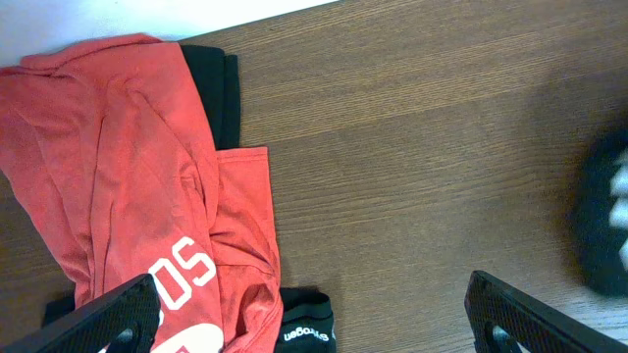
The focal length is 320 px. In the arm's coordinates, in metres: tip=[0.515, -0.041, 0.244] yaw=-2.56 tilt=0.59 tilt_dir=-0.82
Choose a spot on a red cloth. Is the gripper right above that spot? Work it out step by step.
Red cloth: at (144, 204)
Spot straight below the gripper: (340, 236)
Offset right in the image ≈ -0.205 m
Offset up in the image ≈ 0.033 m
Image right, in the arm's axes = (cos(yaw), sin(yaw)) = (cos(-2.56), sin(-2.56)) = (-0.836, -0.549)
Image up, in the arm's axes = (-sin(yaw), cos(yaw)) = (0.549, -0.836)
Move = offset right × image right + offset up × image up = -0.205 × (-0.836, -0.549) + 0.033 × (0.549, -0.836) = (0.189, 0.085) m
New position = tip + move = (0.515, -0.041) + (0.189, 0.085) = (0.704, 0.044) m
Length of the move = √(0.189² + 0.085²) = 0.207 m
Lined up (within 0.02 m)? 0.207 ≥ 0.02, so no
